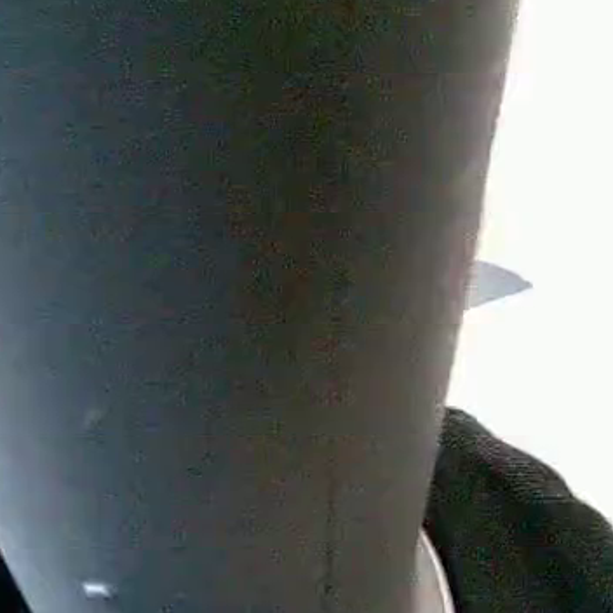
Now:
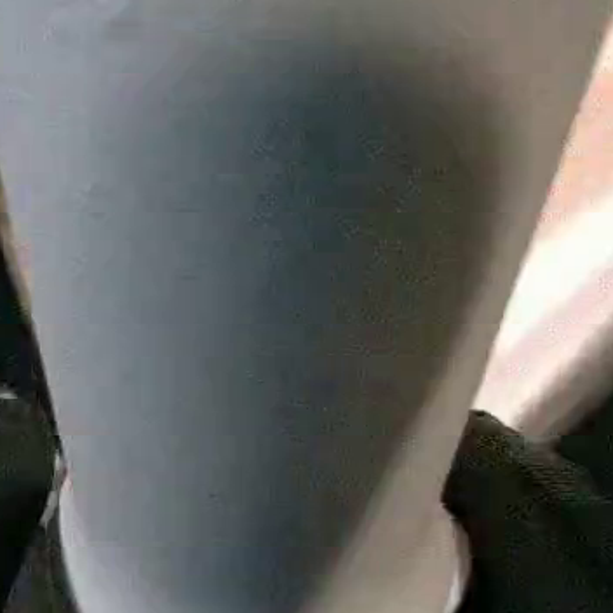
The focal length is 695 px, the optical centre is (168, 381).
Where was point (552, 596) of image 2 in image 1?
on the gripper
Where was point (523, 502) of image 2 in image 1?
on the gripper
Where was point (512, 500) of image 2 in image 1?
on the gripper
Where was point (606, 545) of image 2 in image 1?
on the gripper
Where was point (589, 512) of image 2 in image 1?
on the gripper
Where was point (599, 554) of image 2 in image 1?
on the gripper
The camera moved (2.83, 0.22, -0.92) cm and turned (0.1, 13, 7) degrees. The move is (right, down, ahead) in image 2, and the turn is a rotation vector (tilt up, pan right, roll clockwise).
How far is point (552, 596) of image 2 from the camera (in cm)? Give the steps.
Same point in image 1: it moves with the camera, so can't triangulate
Depth by eye ~ 6.9 cm
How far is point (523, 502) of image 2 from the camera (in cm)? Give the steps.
Same point in image 1: it moves with the camera, so can't triangulate
Depth by eye ~ 7.6 cm
